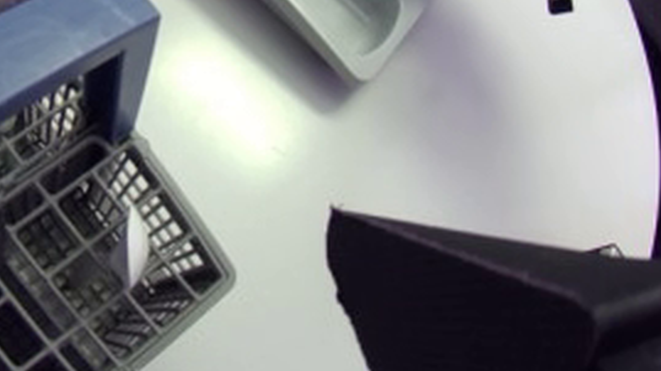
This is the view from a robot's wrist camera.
[INFO] distance from camera to the surface at [527, 288]: 6.2 cm.
[INFO] camera-to-surface at [332, 350] distance: 33.4 cm.
[INFO] the surface at [261, 116] vs the surface at [409, 369] farther: The surface at [261, 116].
